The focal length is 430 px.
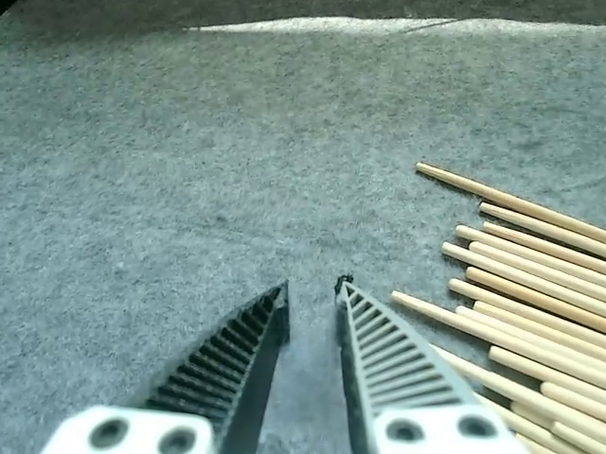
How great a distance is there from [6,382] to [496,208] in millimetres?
251

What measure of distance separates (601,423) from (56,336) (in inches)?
9.37

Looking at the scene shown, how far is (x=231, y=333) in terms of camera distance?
109 millimetres

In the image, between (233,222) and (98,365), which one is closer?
(98,365)

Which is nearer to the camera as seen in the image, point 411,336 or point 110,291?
point 411,336

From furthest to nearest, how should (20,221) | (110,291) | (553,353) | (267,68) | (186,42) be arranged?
1. (186,42)
2. (267,68)
3. (20,221)
4. (110,291)
5. (553,353)

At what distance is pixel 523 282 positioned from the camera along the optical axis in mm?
188

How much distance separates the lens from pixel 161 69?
0.339 metres

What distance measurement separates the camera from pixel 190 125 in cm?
29.3

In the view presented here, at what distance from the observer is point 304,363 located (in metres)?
0.186

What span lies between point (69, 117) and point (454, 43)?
0.284m

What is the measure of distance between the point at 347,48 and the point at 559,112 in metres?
0.149

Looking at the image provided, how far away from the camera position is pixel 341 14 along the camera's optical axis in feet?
1.127

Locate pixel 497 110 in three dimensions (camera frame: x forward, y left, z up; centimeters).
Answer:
(25.5, -11.6, 7.0)

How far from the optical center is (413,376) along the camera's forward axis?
0.306ft

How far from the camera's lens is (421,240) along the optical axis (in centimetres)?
21.2

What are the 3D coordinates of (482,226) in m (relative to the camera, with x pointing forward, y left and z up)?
(0.208, -0.087, 0.000)

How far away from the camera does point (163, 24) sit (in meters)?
0.382

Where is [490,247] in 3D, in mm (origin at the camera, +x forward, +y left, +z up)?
(199, -87, -9)

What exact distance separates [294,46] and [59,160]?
0.617 ft

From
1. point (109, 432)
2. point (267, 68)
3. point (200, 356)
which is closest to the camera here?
point (109, 432)

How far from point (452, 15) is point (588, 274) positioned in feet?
0.732

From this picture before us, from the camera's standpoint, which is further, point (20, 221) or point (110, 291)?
point (20, 221)
